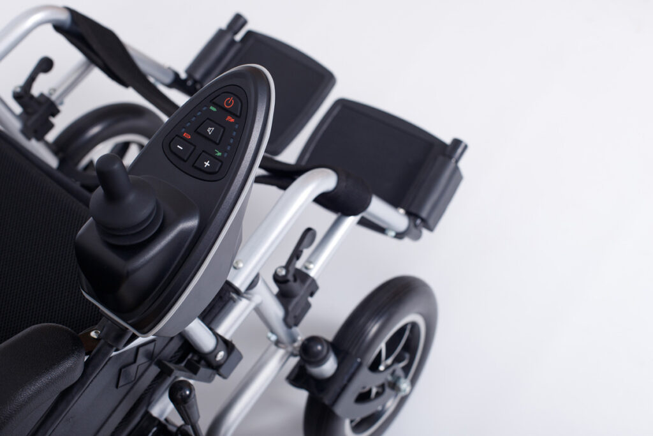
the joystick controller located at (177, 209) camera range (millimeters) ... 621
Euclidean distance the joystick controller located at (177, 209) to the black plastic bracket located at (346, 385) (millimeters) ... 350
the silver frame tube located at (278, 223) distance from the footrest located at (388, 158) (millimeters) ... 301
nearer the camera, the silver frame tube located at (278, 223) or the footrest located at (388, 158) ... silver frame tube
proximity winner the point at (524, 244) vs the black plastic bracket located at (346, 385) ... black plastic bracket located at (346, 385)
